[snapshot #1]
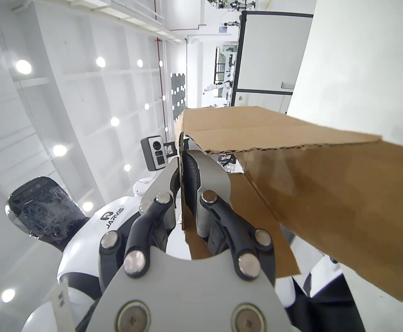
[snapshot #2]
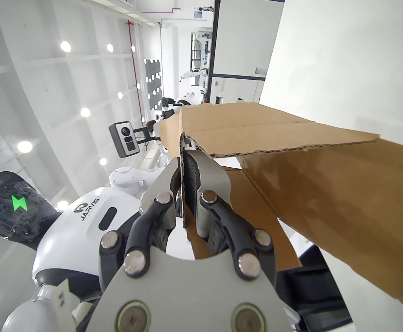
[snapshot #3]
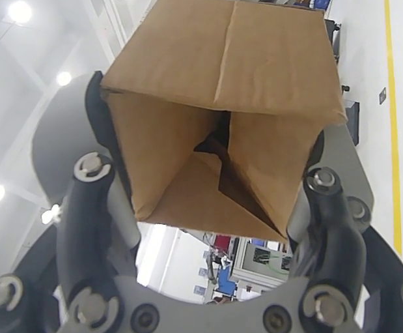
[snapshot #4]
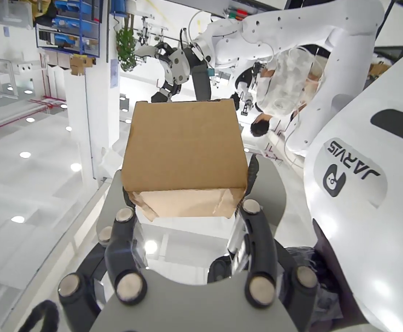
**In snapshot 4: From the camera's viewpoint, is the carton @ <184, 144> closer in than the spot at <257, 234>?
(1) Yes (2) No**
2

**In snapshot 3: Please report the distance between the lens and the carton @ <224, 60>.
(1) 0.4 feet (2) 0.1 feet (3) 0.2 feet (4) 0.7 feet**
1

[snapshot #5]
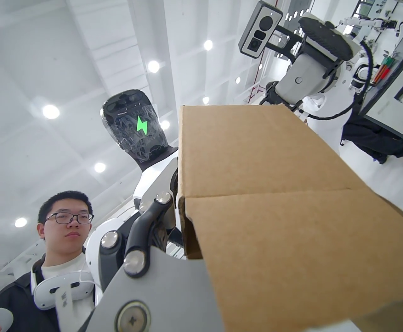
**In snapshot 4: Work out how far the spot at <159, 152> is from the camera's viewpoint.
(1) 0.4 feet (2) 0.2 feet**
1

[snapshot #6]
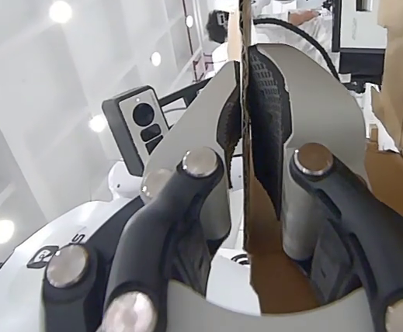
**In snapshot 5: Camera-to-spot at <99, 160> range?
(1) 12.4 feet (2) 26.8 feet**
1

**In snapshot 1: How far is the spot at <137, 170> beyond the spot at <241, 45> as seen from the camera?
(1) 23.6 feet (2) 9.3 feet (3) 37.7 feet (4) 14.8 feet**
4

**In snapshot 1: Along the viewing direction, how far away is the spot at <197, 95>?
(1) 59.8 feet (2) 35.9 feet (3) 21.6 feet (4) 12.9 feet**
3

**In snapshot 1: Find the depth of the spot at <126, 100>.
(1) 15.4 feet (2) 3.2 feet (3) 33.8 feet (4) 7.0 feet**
1

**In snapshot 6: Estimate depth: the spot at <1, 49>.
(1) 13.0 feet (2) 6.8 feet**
1

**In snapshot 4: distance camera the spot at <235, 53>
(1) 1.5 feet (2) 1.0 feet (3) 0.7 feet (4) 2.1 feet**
1

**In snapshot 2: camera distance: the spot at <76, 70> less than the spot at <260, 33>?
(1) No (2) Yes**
1

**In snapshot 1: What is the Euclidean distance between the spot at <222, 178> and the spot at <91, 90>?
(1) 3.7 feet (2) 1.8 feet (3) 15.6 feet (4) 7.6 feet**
3

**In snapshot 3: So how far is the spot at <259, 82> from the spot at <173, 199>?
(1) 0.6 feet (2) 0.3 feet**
2

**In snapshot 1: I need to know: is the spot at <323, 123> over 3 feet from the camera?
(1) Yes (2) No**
2

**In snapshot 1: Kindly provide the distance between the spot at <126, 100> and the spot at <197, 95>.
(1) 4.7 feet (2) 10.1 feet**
2

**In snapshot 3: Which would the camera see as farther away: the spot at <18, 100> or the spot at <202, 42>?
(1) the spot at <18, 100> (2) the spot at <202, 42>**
1

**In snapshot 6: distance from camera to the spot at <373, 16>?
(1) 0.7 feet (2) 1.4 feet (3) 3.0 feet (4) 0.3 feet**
3

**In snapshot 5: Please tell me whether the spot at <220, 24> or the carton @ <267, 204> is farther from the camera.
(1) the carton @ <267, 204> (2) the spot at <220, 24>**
2

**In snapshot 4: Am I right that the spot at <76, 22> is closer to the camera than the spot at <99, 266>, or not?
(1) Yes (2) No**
2

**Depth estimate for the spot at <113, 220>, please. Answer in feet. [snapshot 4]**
0.3 feet

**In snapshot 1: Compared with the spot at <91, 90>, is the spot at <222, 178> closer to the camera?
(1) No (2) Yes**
2

